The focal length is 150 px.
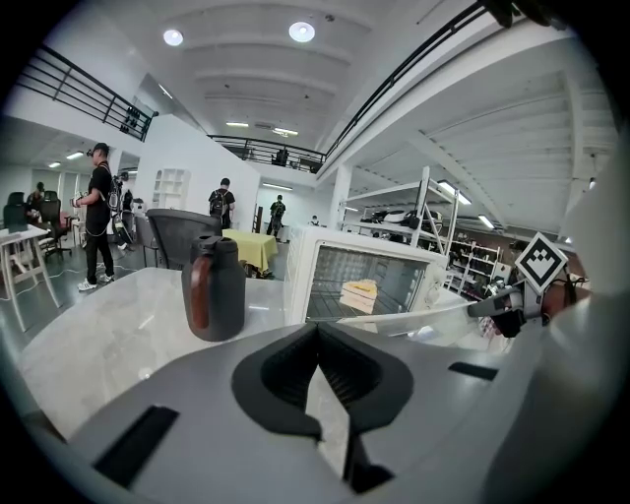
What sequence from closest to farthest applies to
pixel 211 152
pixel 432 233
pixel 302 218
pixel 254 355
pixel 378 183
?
pixel 254 355
pixel 432 233
pixel 211 152
pixel 378 183
pixel 302 218

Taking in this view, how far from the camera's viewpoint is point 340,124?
410.9cm

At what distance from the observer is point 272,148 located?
445.6 centimetres

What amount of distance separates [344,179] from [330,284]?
2.868 meters

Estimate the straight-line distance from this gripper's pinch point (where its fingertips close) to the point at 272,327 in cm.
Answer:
31.3

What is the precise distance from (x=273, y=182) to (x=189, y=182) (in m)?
2.664

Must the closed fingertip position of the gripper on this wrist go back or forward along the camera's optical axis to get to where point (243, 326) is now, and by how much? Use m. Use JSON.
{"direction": "forward", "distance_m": 0.224}

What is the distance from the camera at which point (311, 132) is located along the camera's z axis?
5.335 m

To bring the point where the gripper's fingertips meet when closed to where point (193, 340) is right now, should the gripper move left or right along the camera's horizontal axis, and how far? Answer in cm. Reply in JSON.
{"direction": "left", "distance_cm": 27.4}

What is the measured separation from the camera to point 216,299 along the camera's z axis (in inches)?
9.29

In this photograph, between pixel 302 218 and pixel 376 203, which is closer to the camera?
pixel 376 203

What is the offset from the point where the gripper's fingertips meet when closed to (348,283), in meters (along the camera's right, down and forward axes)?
(0.075, 0.026, 0.258)

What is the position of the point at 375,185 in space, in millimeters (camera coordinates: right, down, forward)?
(1793, -2001, 4102)

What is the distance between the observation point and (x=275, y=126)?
16.524ft

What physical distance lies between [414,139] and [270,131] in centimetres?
606.2

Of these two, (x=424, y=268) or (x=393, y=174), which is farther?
(x=393, y=174)

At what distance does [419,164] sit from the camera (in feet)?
7.582

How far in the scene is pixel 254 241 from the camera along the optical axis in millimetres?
1420

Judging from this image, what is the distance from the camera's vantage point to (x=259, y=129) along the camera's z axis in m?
5.038

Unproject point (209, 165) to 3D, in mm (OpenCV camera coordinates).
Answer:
(-2610, -2103, 2879)

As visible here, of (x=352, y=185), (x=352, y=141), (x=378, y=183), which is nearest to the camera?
(x=352, y=141)

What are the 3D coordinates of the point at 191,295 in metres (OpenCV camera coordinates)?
(-0.182, 0.065, 0.176)

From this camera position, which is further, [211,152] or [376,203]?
[211,152]

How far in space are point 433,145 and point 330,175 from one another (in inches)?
97.75

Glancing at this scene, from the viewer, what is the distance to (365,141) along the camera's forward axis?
185.1cm

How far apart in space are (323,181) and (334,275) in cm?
430.9

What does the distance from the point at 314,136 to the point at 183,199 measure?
5599 millimetres
